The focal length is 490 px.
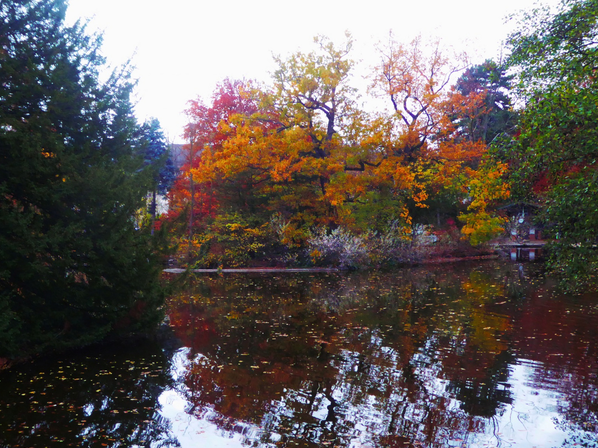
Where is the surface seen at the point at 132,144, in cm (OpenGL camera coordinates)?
(-324, 154, -951)

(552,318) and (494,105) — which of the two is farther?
(494,105)

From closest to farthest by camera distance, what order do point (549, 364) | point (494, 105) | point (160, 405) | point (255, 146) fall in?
1. point (160, 405)
2. point (549, 364)
3. point (255, 146)
4. point (494, 105)

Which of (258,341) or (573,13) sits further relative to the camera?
(258,341)

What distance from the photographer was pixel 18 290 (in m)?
7.84

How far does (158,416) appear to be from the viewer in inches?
238

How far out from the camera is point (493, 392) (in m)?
6.63

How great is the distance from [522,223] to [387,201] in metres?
17.5

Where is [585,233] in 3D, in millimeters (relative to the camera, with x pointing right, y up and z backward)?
(3923, -130, -6539)

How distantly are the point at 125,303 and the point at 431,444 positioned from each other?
5.82 meters

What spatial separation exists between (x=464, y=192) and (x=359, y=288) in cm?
869

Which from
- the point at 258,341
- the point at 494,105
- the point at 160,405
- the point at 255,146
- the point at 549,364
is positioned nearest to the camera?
the point at 160,405

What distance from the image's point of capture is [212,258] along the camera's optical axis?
23342 millimetres

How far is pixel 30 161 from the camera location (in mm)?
7464

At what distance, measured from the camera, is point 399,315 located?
482 inches

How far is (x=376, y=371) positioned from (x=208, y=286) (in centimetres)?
1133

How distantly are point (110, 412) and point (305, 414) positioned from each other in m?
2.43

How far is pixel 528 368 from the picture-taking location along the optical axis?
7.66 meters

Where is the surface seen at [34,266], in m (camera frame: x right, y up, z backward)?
(-3.84, -0.62, -7.17)

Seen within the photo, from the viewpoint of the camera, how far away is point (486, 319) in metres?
11.5

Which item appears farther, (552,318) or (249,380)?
(552,318)

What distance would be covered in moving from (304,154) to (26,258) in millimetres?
17267

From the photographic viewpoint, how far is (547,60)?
6918mm
